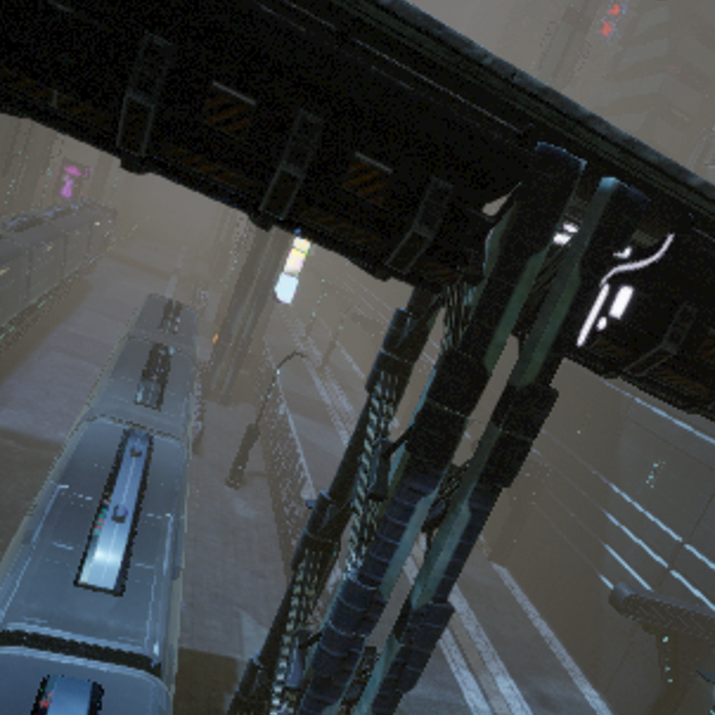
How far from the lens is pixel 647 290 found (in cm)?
878

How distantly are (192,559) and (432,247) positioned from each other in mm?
16826

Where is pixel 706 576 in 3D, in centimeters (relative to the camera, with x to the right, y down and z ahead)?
(1031, 648, 2071)

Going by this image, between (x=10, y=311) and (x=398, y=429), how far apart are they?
79.1 ft

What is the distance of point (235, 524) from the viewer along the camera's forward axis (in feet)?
84.2

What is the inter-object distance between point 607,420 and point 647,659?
9888 millimetres

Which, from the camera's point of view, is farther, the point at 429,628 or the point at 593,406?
the point at 593,406

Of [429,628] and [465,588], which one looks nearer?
[429,628]

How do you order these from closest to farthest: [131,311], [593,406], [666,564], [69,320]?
[666,564] < [593,406] < [69,320] < [131,311]

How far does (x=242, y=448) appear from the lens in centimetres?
2839

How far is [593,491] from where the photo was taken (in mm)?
27629

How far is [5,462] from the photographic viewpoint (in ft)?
86.6

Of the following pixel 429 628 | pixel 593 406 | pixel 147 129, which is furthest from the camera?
pixel 593 406

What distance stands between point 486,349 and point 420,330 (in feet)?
8.54

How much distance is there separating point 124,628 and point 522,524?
74.2ft

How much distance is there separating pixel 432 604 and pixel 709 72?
203ft

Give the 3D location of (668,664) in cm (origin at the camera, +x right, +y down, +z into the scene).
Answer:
(874, 863, 1952)

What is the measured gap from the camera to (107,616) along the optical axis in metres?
12.4

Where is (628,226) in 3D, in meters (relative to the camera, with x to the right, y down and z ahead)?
(3.02, -1.41, 8.35)

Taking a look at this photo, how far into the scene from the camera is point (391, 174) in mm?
7487

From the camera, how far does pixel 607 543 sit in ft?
85.2

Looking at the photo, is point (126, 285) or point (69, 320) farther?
point (126, 285)

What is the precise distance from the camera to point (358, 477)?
10.3 m
